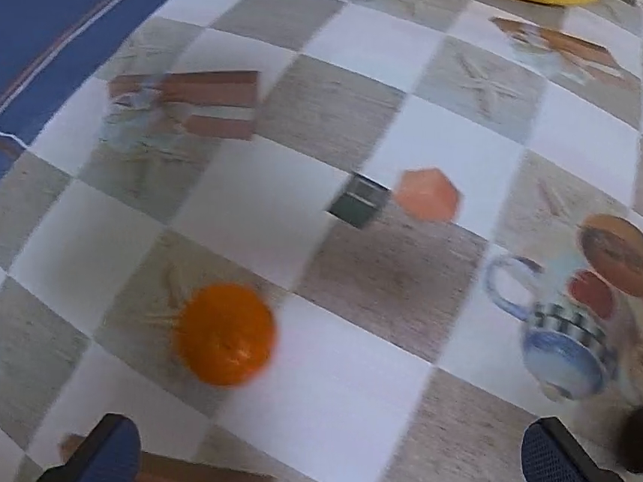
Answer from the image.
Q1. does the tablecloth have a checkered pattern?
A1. yes, it does

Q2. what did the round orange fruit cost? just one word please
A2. unknown

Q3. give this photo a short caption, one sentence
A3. an orange and a couple of small blocks sit on a checked tablecloth.

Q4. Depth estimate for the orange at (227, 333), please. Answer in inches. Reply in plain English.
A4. Somewhere near 6.0 in.

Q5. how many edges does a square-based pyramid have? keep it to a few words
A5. it has eight edges

